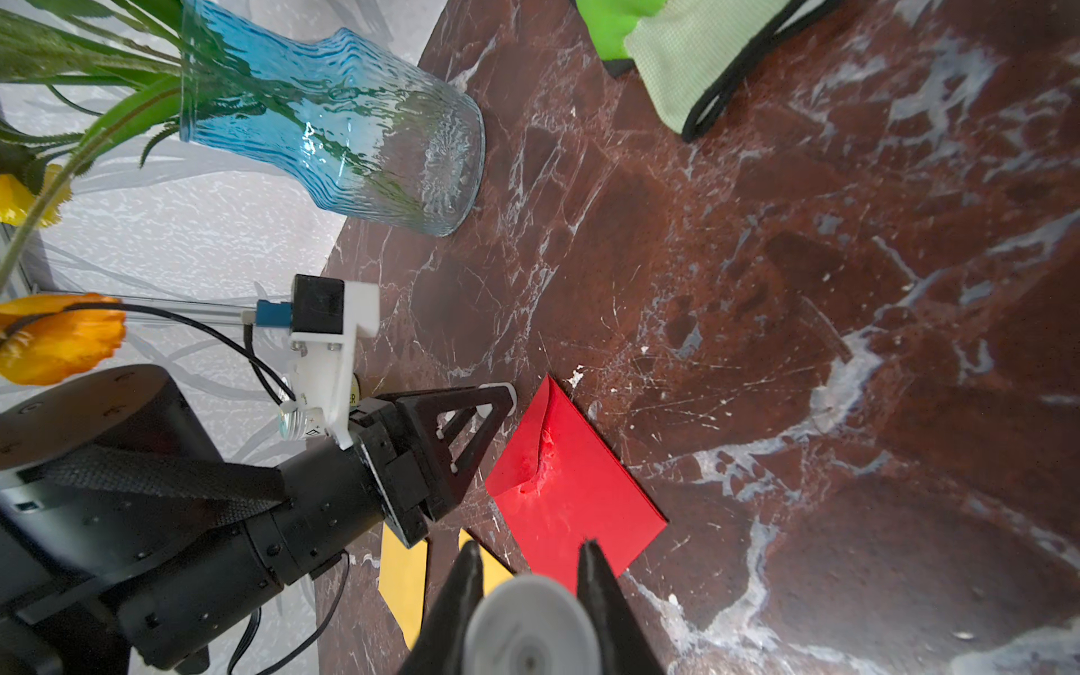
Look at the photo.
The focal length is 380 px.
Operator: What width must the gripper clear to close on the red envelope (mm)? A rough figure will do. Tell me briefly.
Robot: About 108 mm.
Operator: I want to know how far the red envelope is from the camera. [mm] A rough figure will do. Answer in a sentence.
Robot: I'd estimate 244 mm.
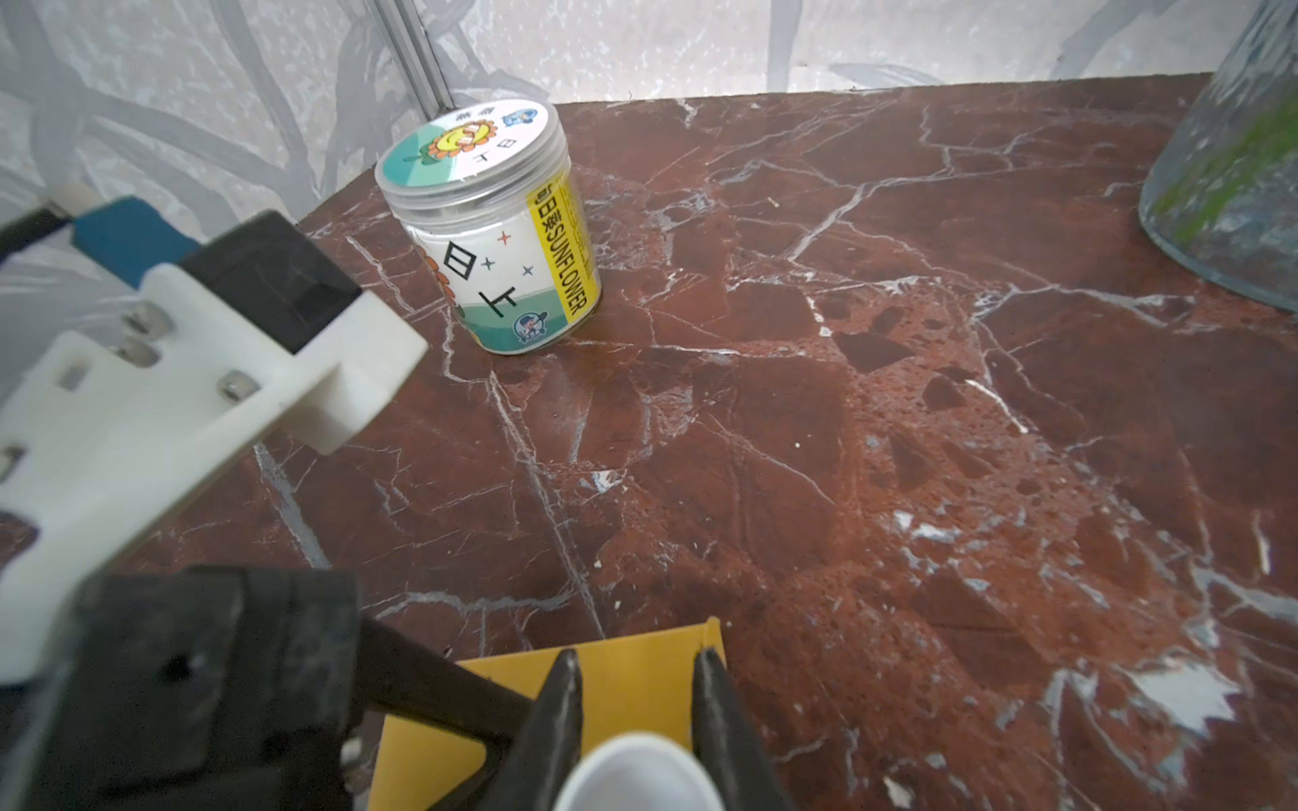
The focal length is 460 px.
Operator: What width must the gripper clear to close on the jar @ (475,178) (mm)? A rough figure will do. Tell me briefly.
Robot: About 75 mm.
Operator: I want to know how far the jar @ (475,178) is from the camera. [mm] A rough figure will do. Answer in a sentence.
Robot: I'd estimate 176 mm.
